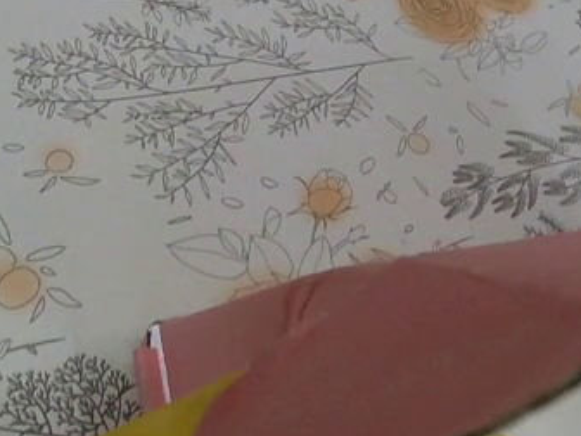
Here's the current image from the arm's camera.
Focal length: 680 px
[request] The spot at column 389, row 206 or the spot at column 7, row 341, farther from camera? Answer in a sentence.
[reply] Of the pair the spot at column 389, row 206 and the spot at column 7, row 341, the one farther out is the spot at column 389, row 206.
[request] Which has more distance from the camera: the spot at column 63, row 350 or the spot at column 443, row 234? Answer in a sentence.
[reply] Between the spot at column 443, row 234 and the spot at column 63, row 350, the more distant from the lens is the spot at column 443, row 234.
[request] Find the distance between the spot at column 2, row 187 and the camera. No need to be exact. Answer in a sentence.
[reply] The camera's distance to the spot at column 2, row 187 comes out to 0.20 m.
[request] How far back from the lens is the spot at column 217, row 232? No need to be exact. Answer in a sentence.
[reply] The depth of the spot at column 217, row 232 is 0.22 m.
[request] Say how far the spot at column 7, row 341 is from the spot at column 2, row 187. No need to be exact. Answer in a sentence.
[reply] The Euclidean distance from the spot at column 7, row 341 to the spot at column 2, row 187 measures 0.05 m.
